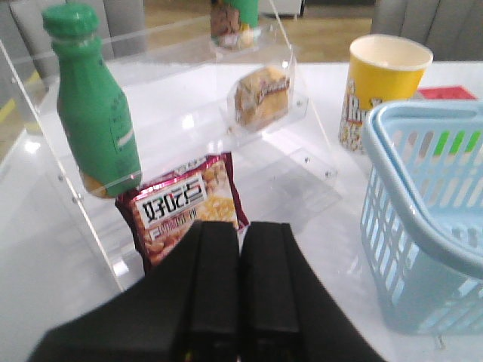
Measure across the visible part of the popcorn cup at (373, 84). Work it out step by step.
Actual size ~ 19.5 cm
Opposite edges: (341, 144), (399, 37)
Size in the image = sqrt((399 - 341)**2 + (144 - 37)**2) = 122 px
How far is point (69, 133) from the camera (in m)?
0.365
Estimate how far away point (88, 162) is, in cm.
38.2
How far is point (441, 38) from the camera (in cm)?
156.9
